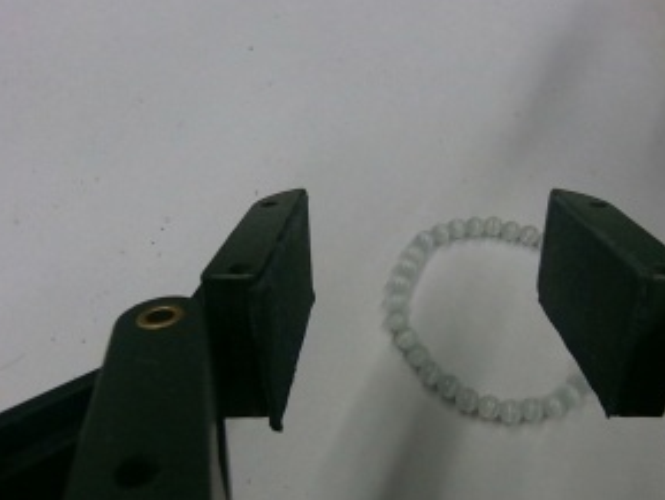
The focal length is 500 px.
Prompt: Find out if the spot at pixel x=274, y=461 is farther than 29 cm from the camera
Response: no

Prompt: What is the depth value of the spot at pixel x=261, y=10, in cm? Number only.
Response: 22

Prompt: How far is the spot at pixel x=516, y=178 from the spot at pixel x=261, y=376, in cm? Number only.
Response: 12

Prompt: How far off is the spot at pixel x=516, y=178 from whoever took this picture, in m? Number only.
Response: 0.17

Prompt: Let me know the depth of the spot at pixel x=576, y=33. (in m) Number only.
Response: 0.21

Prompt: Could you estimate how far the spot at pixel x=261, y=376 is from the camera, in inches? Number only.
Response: 3

